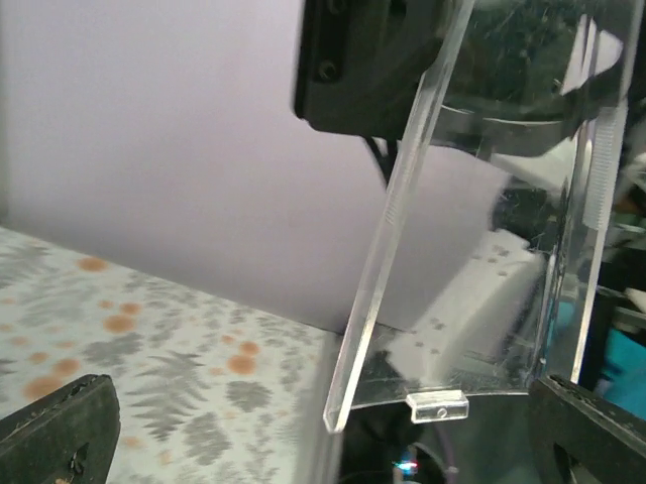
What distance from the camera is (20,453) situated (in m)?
0.065

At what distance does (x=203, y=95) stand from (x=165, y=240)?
27.8 cm

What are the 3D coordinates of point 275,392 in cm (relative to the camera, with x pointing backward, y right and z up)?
(-61.3, -6.8, -21.2)

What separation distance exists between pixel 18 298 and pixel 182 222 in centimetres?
27.9

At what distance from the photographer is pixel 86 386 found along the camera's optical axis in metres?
0.084

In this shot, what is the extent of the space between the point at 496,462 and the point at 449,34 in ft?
2.140

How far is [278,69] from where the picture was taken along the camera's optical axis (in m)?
0.674

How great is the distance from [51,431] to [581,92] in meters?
0.140

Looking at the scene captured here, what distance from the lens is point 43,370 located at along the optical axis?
53.9cm

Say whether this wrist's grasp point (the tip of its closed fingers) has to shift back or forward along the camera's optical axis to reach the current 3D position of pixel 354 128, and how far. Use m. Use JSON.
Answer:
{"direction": "forward", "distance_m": 0.053}

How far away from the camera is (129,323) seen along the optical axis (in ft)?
2.158

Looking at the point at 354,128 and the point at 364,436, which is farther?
the point at 364,436

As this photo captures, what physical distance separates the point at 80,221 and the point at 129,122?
9.00 inches

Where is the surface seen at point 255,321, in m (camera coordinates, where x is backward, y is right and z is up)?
(-0.749, -0.116, -0.136)

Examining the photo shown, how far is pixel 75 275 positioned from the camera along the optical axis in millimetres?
723

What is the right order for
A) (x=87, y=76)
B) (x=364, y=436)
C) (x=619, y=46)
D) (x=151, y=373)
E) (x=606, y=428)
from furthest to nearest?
1. (x=87, y=76)
2. (x=151, y=373)
3. (x=364, y=436)
4. (x=619, y=46)
5. (x=606, y=428)

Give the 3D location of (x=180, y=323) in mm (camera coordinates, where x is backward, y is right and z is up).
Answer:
(-689, -227, -129)

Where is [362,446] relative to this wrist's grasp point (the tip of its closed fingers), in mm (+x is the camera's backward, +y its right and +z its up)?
(-419, 47, -206)

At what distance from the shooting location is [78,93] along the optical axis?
2.384 feet

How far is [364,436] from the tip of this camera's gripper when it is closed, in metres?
0.461

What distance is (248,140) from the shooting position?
2.372 feet

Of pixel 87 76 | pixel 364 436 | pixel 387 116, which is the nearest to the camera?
pixel 387 116

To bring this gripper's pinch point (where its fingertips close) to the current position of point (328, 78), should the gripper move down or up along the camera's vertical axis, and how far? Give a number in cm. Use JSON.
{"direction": "up", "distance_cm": 9.2}

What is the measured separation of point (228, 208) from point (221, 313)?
18.4 centimetres

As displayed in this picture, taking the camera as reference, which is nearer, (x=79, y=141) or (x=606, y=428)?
(x=606, y=428)

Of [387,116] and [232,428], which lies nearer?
[387,116]

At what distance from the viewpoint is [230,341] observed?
2.249ft
